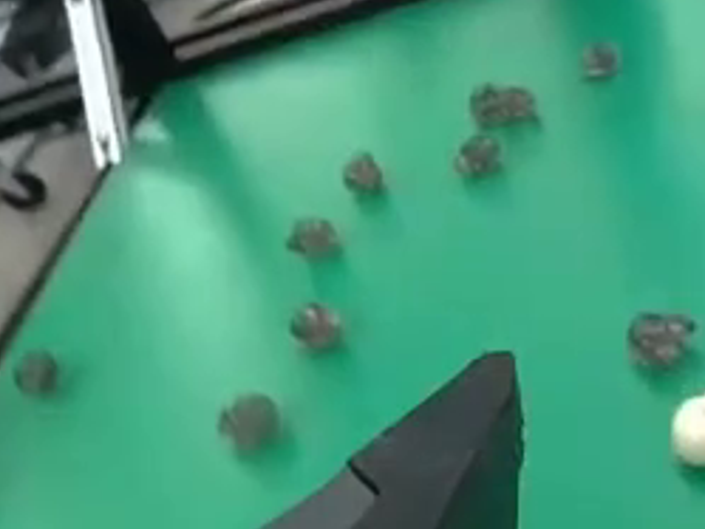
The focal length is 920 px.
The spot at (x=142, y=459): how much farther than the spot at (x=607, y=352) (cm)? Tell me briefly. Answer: Estimated 6.7 cm.
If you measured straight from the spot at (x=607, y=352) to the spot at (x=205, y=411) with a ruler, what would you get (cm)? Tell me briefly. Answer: roughly 16.6 cm
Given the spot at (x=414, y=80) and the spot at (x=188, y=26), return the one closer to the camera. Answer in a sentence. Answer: The spot at (x=414, y=80) is closer to the camera.
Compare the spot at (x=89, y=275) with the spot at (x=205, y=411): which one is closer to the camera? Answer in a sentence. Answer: The spot at (x=205, y=411) is in front.
